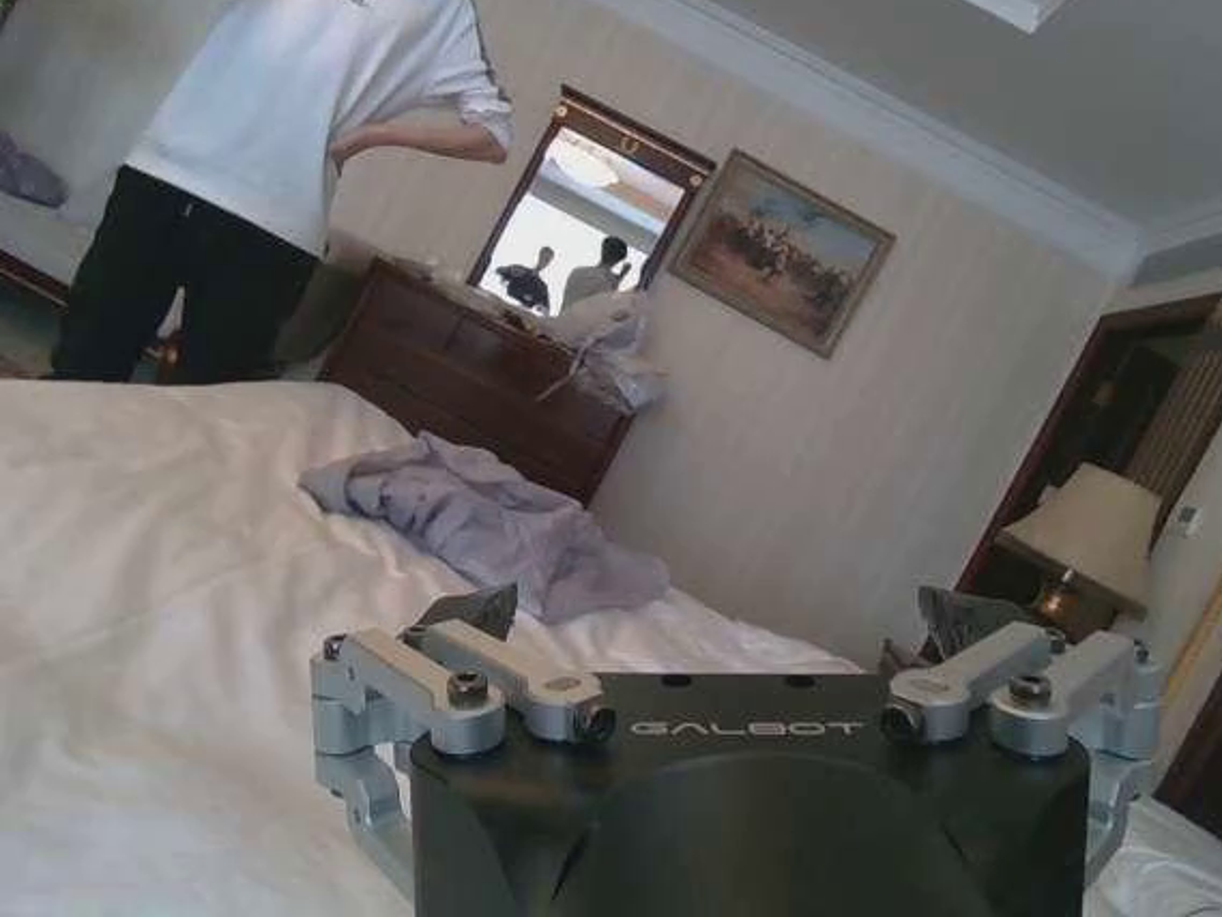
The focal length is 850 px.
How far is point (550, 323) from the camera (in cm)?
328.5
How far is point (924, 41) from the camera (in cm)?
303.2
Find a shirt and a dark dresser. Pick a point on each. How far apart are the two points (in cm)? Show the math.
Shirt: pixel (346, 31), depth ≈ 153.1 cm
Dark dresser: pixel (460, 374), depth ≈ 318.7 cm
Difference across the image ≈ 60.5 cm
Depth difference = 318.7 - 153.1 = 165.6 cm
Distance = sqrt(difference across the image^2 + depth difference^2) = sqrt(60.5^2 + 165.6^2) = 176.3 cm
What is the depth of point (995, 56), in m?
2.895
